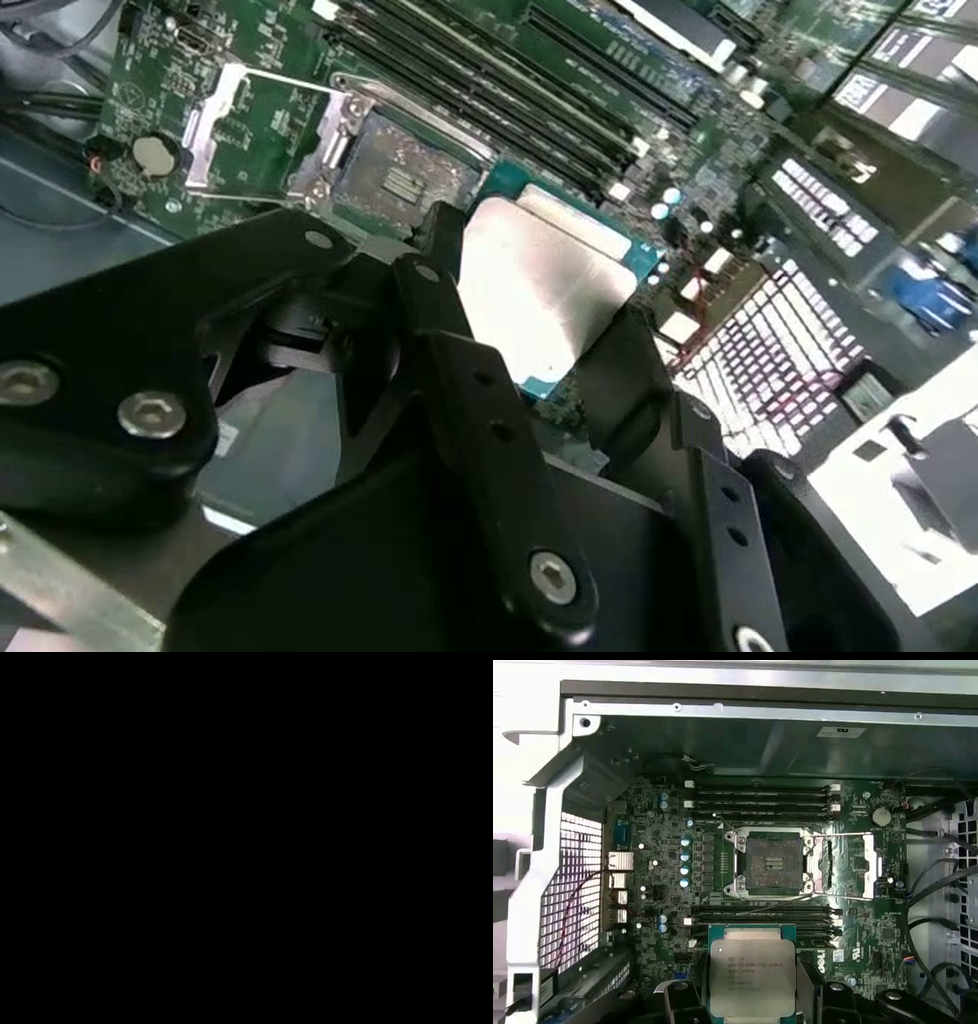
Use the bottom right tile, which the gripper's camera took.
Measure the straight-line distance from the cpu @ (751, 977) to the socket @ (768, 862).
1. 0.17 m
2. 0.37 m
1
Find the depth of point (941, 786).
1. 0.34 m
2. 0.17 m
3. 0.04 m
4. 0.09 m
1
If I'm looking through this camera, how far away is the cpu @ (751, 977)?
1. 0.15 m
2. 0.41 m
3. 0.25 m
1
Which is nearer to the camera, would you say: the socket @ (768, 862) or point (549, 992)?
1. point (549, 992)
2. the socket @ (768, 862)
1
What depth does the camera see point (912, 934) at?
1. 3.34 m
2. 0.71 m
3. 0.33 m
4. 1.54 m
3
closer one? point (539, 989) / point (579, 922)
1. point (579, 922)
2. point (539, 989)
2
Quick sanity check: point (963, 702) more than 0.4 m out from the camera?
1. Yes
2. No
2
